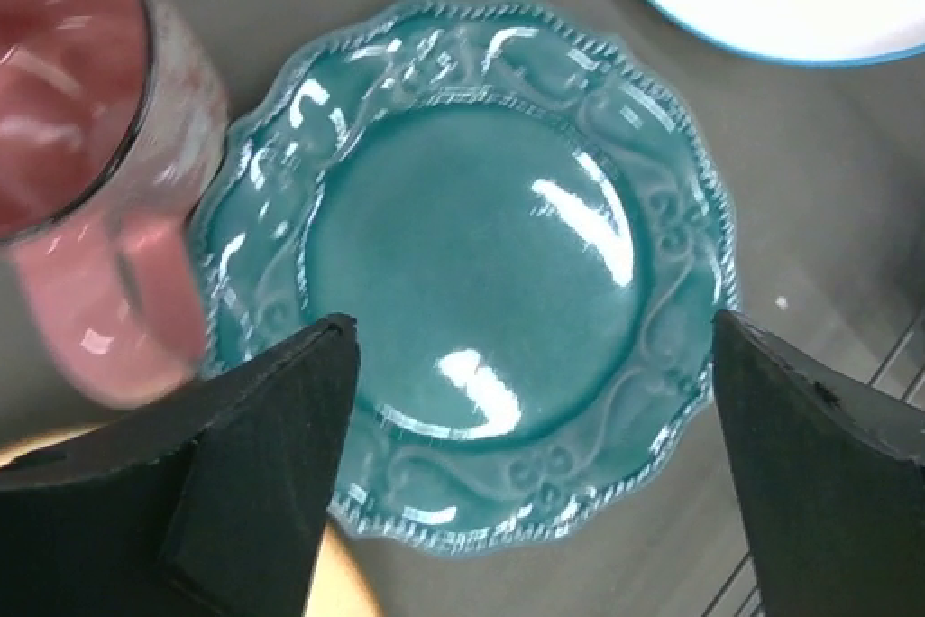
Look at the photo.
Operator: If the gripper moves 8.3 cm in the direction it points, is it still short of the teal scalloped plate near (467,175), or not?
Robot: yes
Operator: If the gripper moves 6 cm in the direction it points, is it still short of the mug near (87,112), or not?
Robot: yes
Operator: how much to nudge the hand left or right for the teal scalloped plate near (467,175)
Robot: 1.0 in to the left
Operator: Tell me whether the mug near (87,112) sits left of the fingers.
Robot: yes
